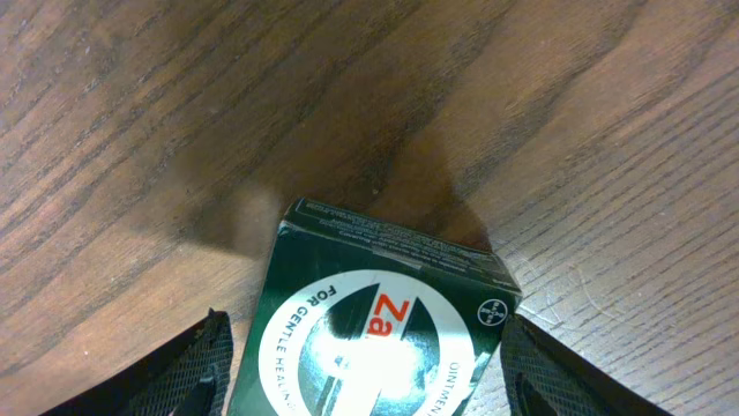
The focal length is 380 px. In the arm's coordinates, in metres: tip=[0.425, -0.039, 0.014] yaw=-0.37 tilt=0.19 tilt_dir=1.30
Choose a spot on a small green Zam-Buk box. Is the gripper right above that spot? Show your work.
Small green Zam-Buk box: at (388, 302)
Going straight down, the gripper lands at: (365, 344)
Error right in the picture ~ 0.006 m
Error up in the picture ~ 0.012 m
Picture right, in the arm's axes = (cos(yaw), sin(yaw)) = (cos(-0.37), sin(-0.37)) = (0.932, -0.362)
Picture up, in the arm's axes = (-sin(yaw), cos(yaw)) = (0.362, 0.932)
Move = error right * picture right + error up * picture up = 0.006 * (0.932, -0.362) + 0.012 * (0.362, 0.932) = (0.010, 0.009) m
New position = tip + move = (0.425, -0.039) + (0.010, 0.009) = (0.435, -0.030) m
Distance to move = sqrt(0.010**2 + 0.009**2) = 0.013 m
Lined up (within 0.02 m)? 0.013 < 0.02, so yes
